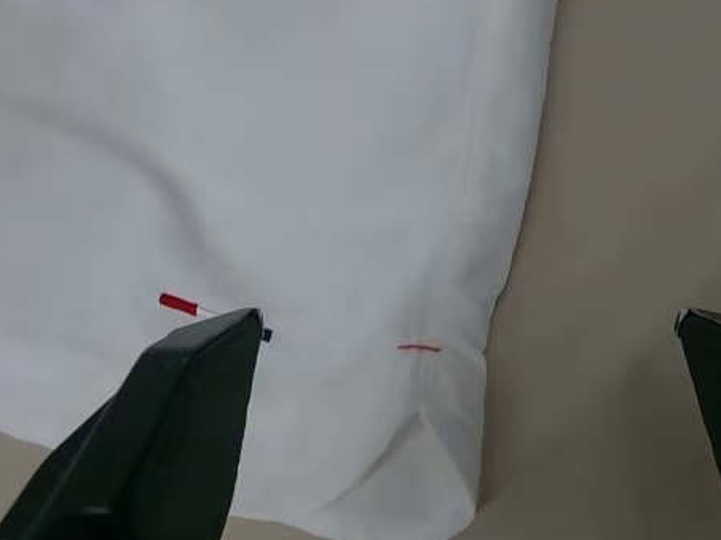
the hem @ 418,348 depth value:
0.147 m
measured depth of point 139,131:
0.207 m
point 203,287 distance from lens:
0.181 m
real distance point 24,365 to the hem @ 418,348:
0.136 m
